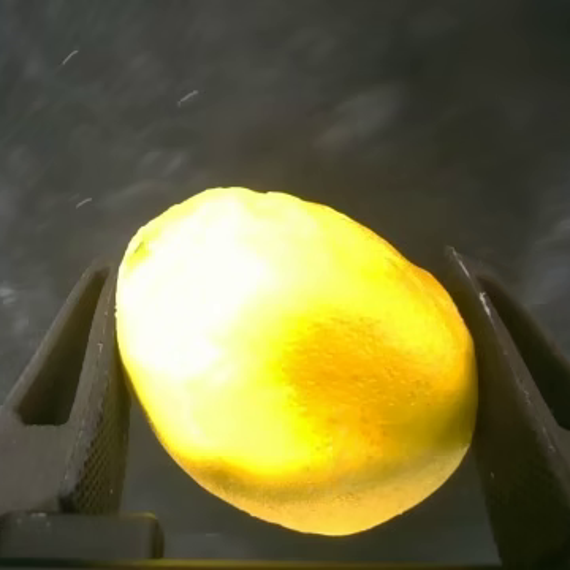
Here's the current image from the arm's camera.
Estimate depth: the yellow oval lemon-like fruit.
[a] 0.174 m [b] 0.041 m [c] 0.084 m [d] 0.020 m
c
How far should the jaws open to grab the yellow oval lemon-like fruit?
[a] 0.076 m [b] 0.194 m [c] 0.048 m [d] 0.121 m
a
